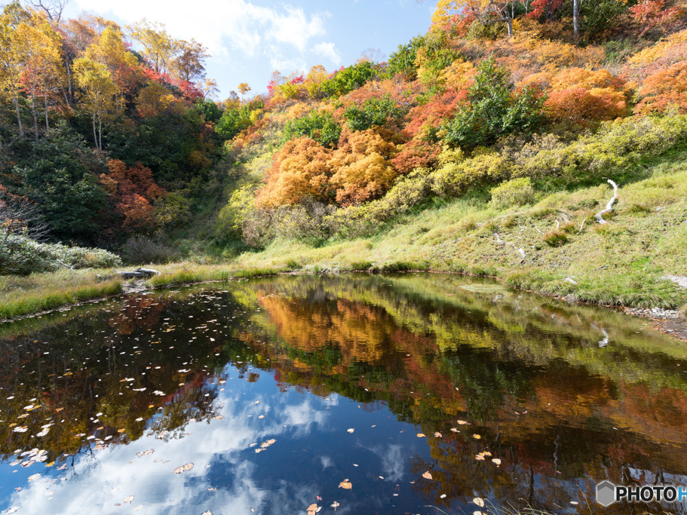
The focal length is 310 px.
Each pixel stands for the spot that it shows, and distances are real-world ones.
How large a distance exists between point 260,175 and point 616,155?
25357 millimetres

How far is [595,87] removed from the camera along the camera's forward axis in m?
17.8

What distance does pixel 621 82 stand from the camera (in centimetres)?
1770

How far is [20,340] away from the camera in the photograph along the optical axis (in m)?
7.08

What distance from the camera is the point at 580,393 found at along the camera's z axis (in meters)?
4.32

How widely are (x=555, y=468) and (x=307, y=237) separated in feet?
66.9

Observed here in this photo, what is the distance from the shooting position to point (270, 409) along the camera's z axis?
4.40m

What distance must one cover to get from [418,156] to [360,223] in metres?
6.06

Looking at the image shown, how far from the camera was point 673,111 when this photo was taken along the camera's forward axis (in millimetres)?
14833

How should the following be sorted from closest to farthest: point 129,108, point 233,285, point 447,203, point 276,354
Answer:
1. point 276,354
2. point 233,285
3. point 447,203
4. point 129,108

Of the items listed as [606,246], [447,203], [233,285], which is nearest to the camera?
[606,246]

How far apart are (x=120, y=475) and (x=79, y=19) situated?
5084cm

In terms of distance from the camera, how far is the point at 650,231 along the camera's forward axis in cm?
997

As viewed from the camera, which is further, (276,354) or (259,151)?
(259,151)

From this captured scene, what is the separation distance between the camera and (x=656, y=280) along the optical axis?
7971 millimetres

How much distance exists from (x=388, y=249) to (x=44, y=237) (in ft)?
72.8

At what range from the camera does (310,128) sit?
86.8 ft

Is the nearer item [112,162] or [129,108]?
[112,162]

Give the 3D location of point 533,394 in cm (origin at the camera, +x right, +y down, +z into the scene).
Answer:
(264, 190, 434)

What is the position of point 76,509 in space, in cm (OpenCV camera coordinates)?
(-245, 230, 284)

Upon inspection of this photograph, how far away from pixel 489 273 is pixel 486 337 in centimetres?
707

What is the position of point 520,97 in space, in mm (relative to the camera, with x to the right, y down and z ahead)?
(10689, -9666, 18834)

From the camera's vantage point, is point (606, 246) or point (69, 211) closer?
point (606, 246)
